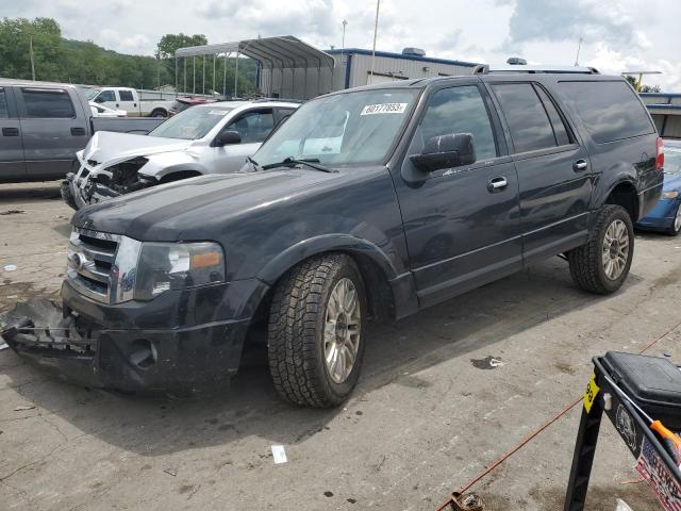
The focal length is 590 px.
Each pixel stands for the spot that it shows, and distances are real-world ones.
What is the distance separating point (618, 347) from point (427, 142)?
211 centimetres

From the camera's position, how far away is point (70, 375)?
10.2 ft

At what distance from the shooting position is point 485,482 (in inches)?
106

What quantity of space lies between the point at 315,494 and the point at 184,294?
3.57ft

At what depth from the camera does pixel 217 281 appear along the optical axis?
9.29 feet

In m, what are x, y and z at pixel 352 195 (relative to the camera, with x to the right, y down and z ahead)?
(0.07, -0.34, 3.33)

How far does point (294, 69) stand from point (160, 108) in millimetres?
8164

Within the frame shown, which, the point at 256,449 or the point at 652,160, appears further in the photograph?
the point at 652,160

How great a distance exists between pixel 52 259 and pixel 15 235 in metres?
1.47

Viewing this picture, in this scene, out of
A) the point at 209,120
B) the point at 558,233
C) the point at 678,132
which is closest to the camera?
the point at 558,233

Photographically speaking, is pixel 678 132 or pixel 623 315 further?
pixel 678 132

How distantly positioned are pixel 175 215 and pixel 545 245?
2.93m

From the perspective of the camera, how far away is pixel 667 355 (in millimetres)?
4164

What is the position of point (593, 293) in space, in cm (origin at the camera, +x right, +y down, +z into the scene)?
(231, 35, 539)

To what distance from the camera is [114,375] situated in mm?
2869

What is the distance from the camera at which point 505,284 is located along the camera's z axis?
5.77m

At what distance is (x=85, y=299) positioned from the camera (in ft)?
10.1

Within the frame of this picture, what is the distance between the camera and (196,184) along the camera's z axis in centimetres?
368

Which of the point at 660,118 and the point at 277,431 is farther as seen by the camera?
the point at 660,118

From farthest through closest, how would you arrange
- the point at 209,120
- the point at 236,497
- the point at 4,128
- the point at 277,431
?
the point at 4,128, the point at 209,120, the point at 277,431, the point at 236,497

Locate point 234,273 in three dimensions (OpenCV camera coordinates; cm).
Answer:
(-52, 9, 287)

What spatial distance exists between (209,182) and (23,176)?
7.39 meters

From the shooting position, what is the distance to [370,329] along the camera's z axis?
4.62 meters
